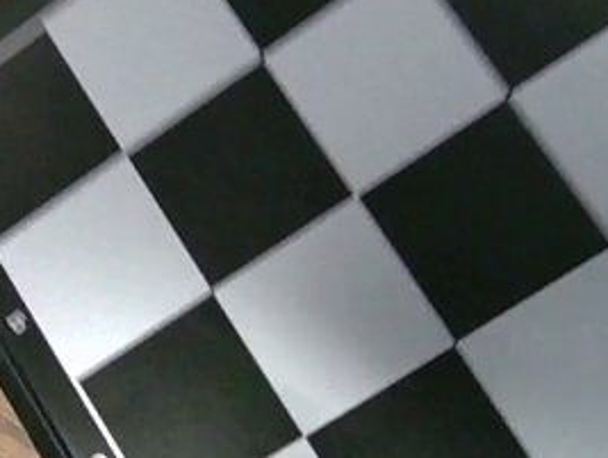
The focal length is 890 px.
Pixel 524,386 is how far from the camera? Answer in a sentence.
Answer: The camera is separated from pixel 524,386 by 15.9 cm.
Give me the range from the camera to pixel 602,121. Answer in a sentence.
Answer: The z-distance from the camera to pixel 602,121 is 16.2 cm.
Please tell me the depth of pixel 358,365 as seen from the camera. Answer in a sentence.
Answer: The camera's distance to pixel 358,365 comes out to 16.2 cm.
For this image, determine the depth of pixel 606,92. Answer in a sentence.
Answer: The distance between the lens and pixel 606,92 is 16.3 cm.
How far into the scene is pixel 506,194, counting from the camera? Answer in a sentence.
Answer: The z-distance from the camera to pixel 506,194 is 16.2 cm.
